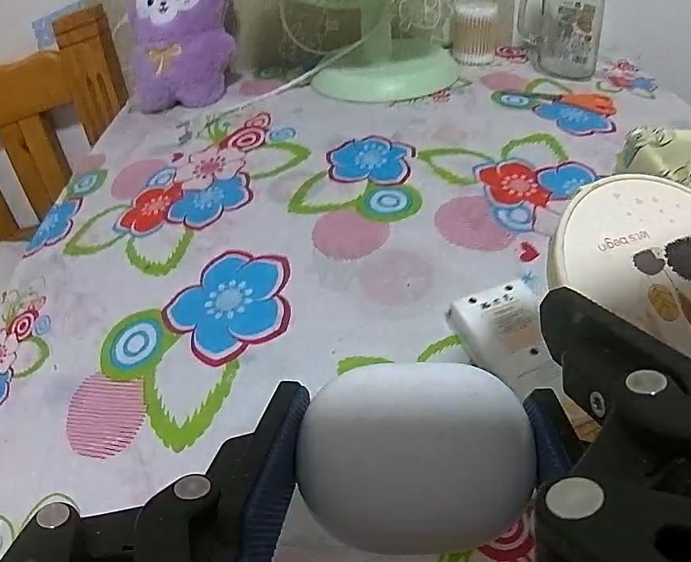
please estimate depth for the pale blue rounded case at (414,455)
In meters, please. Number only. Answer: 0.096
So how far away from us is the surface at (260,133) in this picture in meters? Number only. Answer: 0.469
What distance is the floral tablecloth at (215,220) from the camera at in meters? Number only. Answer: 0.371
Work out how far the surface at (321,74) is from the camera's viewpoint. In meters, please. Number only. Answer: 0.533
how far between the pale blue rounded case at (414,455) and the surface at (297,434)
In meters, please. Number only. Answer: 0.027
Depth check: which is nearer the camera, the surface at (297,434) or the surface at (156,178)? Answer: surface at (297,434)
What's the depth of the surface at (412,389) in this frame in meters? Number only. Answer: 0.105
